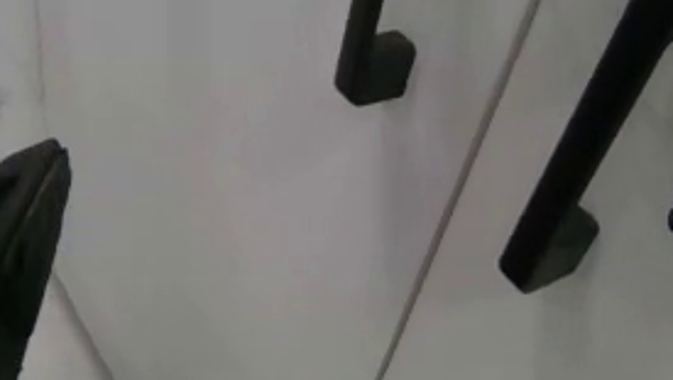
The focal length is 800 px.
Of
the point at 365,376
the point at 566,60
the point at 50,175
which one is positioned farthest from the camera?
the point at 365,376

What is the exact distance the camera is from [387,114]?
26.8cm

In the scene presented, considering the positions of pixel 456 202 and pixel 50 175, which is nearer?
pixel 50 175

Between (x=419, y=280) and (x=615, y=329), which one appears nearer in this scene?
(x=615, y=329)

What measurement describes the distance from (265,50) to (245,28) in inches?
0.68

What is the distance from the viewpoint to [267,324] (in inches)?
15.92

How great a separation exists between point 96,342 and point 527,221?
662mm

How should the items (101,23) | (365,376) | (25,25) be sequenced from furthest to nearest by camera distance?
(25,25), (101,23), (365,376)

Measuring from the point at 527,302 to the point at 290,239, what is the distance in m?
0.145

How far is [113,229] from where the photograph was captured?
610mm

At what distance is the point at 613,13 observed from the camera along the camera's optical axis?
0.598ft

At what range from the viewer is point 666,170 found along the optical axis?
182 millimetres

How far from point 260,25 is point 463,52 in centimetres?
12.1

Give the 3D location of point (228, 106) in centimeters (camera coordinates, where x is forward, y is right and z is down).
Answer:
(37.2, -5.1, -3.9)

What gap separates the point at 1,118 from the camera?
33.29 inches

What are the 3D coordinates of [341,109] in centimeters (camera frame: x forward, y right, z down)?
(29.1, 0.1, -2.9)

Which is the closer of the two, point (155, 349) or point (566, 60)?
point (566, 60)

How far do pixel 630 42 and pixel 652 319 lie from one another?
0.078 metres

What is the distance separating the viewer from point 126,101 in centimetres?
50.1

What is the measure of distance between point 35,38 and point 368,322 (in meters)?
0.453

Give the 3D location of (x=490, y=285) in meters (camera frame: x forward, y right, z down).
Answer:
(0.247, 0.047, 0.030)

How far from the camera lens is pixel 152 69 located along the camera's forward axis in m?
0.442

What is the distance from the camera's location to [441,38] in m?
0.235
